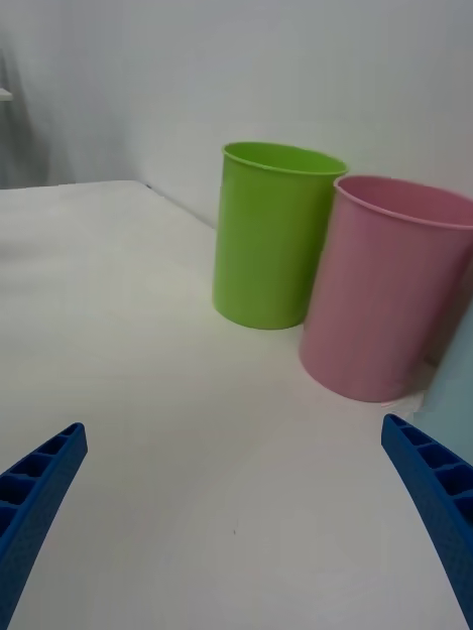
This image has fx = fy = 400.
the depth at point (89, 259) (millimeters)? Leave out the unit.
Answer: 671
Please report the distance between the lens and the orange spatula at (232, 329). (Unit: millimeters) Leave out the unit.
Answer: not found
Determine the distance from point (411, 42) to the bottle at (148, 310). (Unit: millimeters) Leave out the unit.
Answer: no bottle in view
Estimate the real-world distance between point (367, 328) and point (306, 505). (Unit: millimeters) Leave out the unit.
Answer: 185
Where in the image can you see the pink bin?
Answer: (387, 284)
